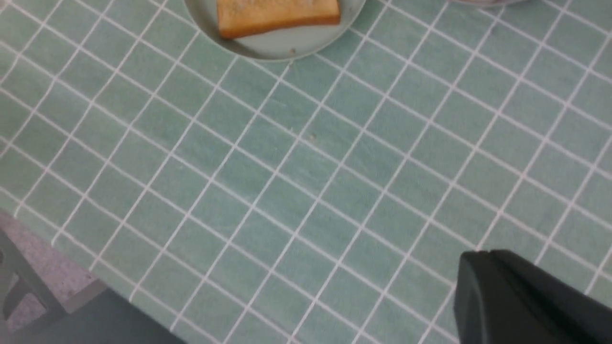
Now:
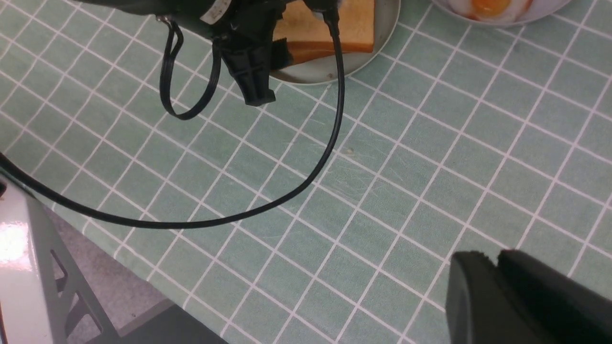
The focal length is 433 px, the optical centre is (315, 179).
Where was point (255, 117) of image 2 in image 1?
[208, 94]
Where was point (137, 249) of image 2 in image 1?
[77, 237]
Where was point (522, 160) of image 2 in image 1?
[491, 154]
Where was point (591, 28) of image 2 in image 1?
[573, 14]
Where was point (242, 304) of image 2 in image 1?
[193, 299]
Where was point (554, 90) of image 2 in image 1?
[530, 79]
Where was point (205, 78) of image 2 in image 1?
[151, 45]
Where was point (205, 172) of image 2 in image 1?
[151, 153]
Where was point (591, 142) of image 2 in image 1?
[562, 137]
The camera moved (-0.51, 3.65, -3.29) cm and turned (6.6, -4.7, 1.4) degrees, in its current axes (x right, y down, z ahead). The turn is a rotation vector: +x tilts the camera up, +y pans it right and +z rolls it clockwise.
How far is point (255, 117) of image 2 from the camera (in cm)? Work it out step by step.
In image 1: (208, 94)
Lens distortion: small
Without the rotation = (208, 94) rotated by (-6.6, 4.7, -1.4) degrees = (245, 148)
Disparity in y = 148 - 117 = 31 px
Pixels from centre = 148 - 179 = -31 px
Depth = (focal length * move down - pixels from centre * move ahead) / disparity = (433 * 3.65 - (-31) * (-3.29)) / 31 = (1580.45 - 101.99) / 31 = 1478.46 / 31 = 47.7 cm
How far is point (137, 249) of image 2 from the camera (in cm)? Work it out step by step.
In image 1: (77, 237)
Lens distortion: small
Without the rotation = (77, 237) rotated by (-6.6, 4.7, -1.4) degrees = (119, 291)
Disparity in y = 291 - 249 = 42 px
Pixels from centre = 291 - 179 = 112 px
Depth = (focal length * move down - pixels from centre * move ahead) / disparity = (433 * 3.65 - 112 * (-3.29)) / 42 = (1580.45 - (-368.48)) / 42 = 1948.93 / 42 = 46.4 cm
